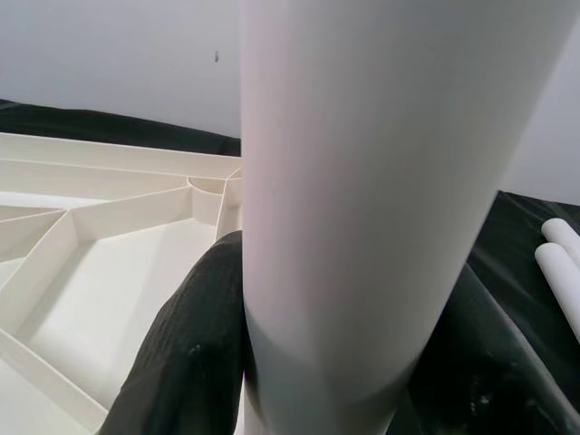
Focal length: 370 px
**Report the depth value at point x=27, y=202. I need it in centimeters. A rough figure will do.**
About 32 cm.

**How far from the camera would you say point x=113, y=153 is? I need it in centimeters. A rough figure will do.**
Somewhere near 37 cm.

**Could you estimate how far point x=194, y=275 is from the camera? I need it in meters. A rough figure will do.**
The camera is 0.07 m from point x=194, y=275.

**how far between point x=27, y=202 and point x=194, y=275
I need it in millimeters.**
roughly 324 mm

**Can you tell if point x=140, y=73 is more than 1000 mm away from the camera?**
no

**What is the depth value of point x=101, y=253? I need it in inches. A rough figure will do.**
Close to 11 in.

